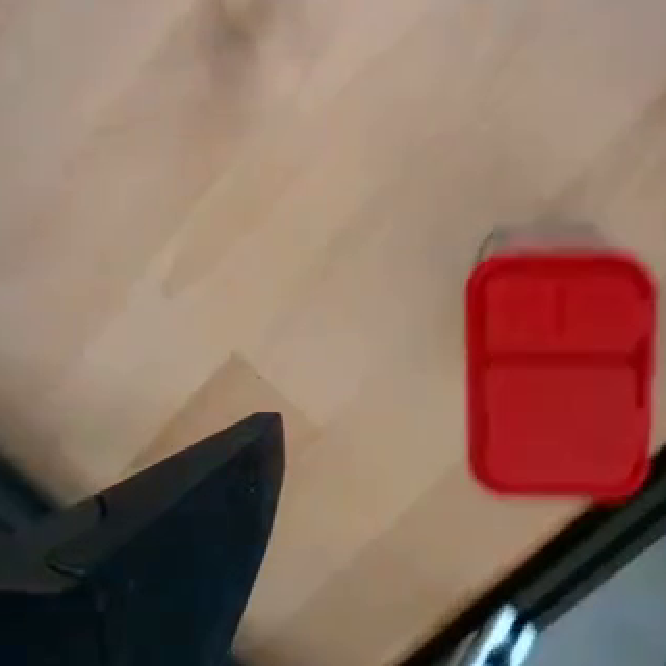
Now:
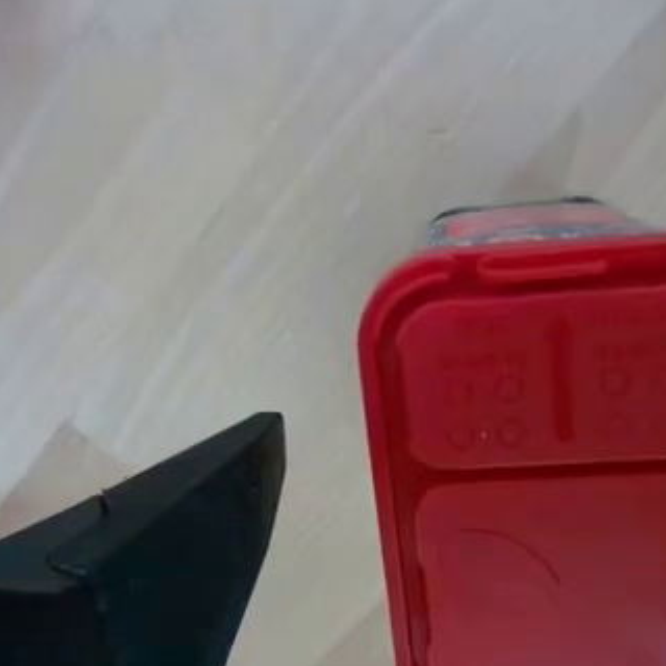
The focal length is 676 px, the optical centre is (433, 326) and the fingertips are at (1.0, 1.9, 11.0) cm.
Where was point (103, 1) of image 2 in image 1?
[294, 86]
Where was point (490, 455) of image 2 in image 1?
[525, 346]
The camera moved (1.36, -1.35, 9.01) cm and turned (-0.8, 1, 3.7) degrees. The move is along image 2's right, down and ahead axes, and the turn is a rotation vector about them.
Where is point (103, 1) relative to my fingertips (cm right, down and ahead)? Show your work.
In image 1: (294, 86)
Lens distortion: small
With the camera's turn undone = (294, 86) rotated by (0.8, -1, -3.7) degrees = (265, 84)
Parallax in x = 265 − 103 = 162 px
Pixels from centre = 265 − 433 = -168 px
Depth = (focal length × move right − pixels from centre × move ahead) / parallax = (676 × 1.36 − (-168) × 9.01) / 162 = (919.36 − (-1513.68)) / 162 = 2433.04 / 162 = 15.0 cm
Right of the camera = (x − centre x) × depth / focal length = (103 − 433) × 15.0 / 676 = -7.3 cm
Down from the camera = (y − centre y) × depth / focal length = (1 − 326) × 15.0 / 676 = -7.2 cm
From the fingertips = (right, down, depth) − fingertips = (-7.3, -7.2, 15.0) − (1.0, 1.9, 11.0) = (-8.3, -9.1, 4.0) cm
Between the fingers? no
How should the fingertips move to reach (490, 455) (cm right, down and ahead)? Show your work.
In image 1: (525, 346)
Lens distortion: small
With the camera's turn undone = (525, 346) rotated by (0.8, -1, -3.7) degrees = (514, 331)
Parallax in y = 331 − 455 = -124 px
Pixels from centre = 331 − 326 = 5 px
Depth = (focal length × move down − pixels from centre × move ahead) / parallax = (676 × (-1.35) − 5 × 9.01) / (-124) = (-912.6 − 45.05) / (-124) = -957.65 / (-124) = 7.7 cm
Right of the camera = (x − centre x) × depth / focal length = (490 − 433) × 7.7 / 676 = 0.6 cm
Down from the camera = (y − centre y) × depth / focal length = (455 − 326) × 7.7 / 676 = 1.5 cm
From the fingertips = (right, down, depth) − fingertips = (0.6, 1.5, 7.7) − (1.0, 1.9, 11.0) = (-0.4, -0.4, -3.3) cm
Between the fingers? maybe
